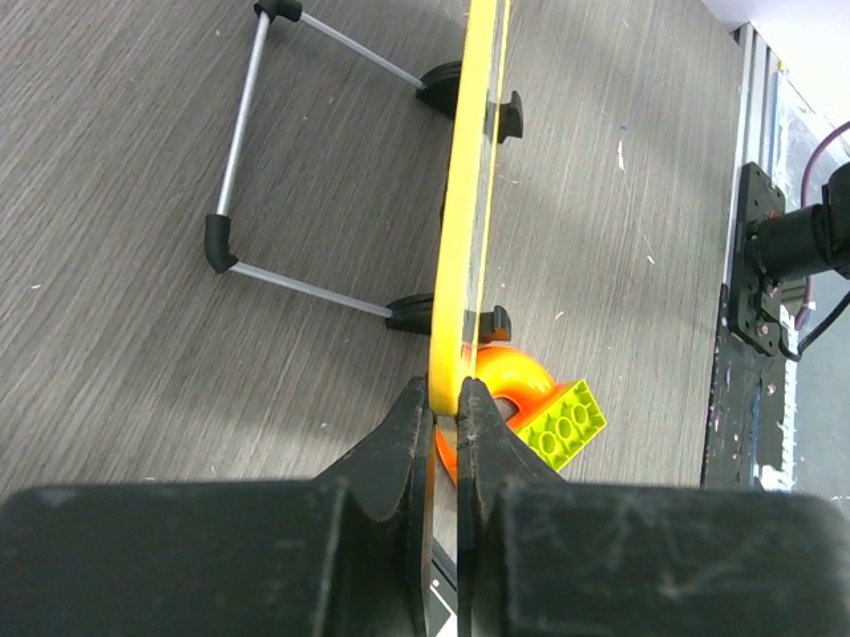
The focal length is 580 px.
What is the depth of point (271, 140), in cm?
29.4
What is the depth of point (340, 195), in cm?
31.1
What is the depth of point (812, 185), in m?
0.677
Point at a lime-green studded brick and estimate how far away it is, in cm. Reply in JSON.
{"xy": [566, 424], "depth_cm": 33.2}
